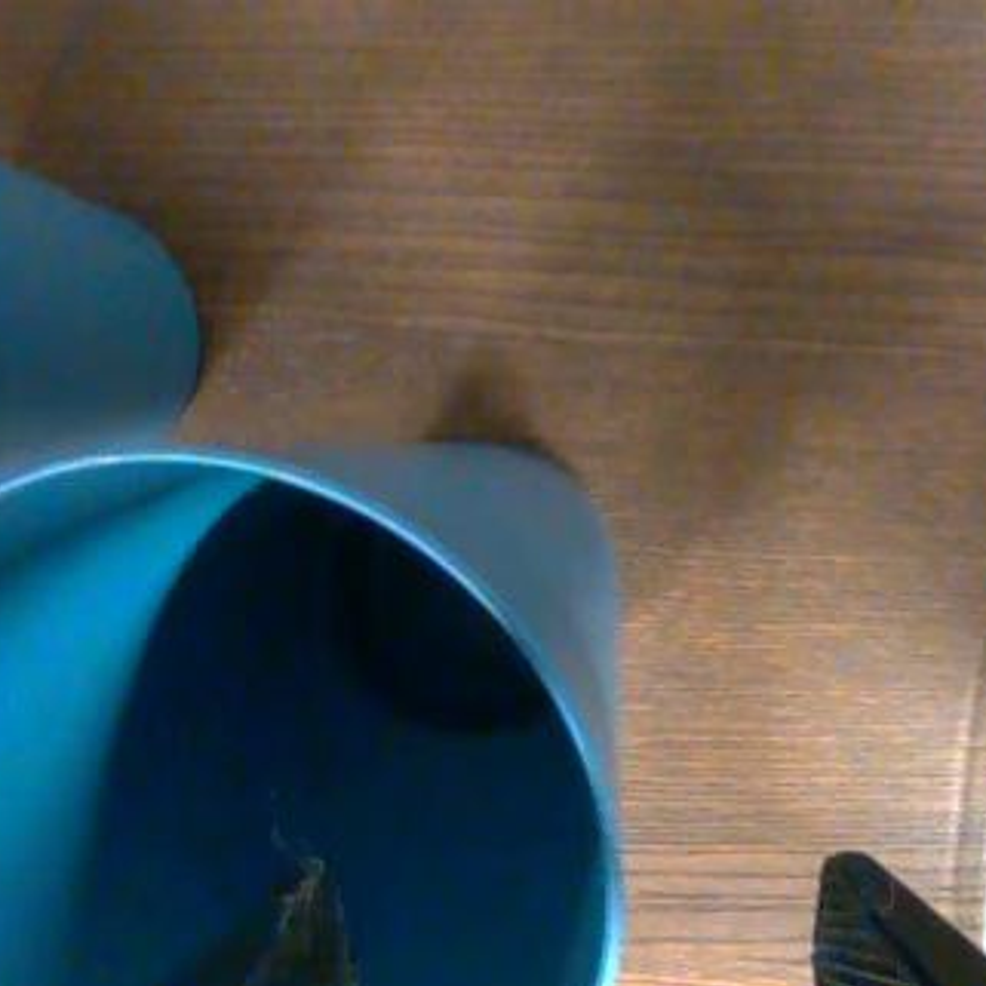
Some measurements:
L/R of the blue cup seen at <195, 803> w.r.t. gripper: left
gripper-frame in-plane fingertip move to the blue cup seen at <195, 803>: left by 0.072 metres / down by 0.048 metres
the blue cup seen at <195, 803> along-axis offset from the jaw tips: 0.071 metres
